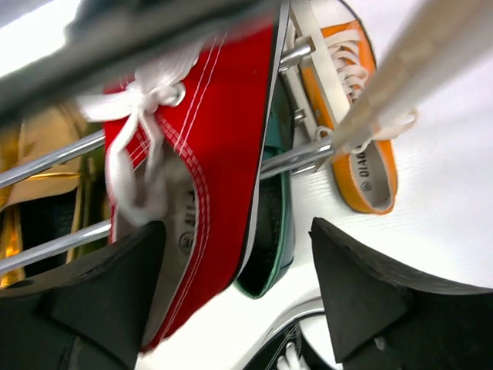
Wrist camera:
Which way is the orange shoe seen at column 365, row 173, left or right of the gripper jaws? right
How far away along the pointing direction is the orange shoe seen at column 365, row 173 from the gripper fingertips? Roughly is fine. 15 cm
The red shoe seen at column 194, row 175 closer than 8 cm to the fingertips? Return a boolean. true
